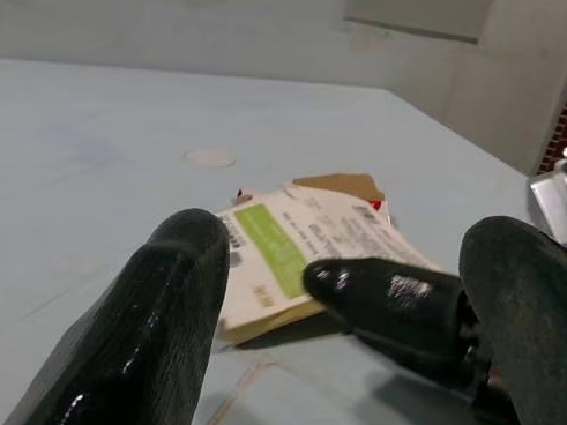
Operator: How far away does the surface at (x=292, y=332) sit from the point where this was shot?
Robot: Approximately 25.3cm.
Operator: Which one is more distant from the lens: the spot seen at (x=297, y=247) or the surface at (x=552, y=388)?
Robot: The spot seen at (x=297, y=247).
Operator: Camera distance of the surface at (x=438, y=69)?
Robot: Approximately 90.4cm.
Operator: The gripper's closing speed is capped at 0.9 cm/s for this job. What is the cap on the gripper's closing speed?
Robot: The gripper's closing speed is capped at 0.9 cm/s.
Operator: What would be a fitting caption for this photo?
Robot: A robot gripper reaches towards a printed packet lying on a pale tabletop.
Operator: depth of the surface at (x=4, y=180) relative to the surface at (x=562, y=258), how much more
Robot: Approximately 29.2cm.
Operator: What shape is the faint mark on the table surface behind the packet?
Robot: Oval
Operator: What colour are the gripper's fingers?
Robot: Black
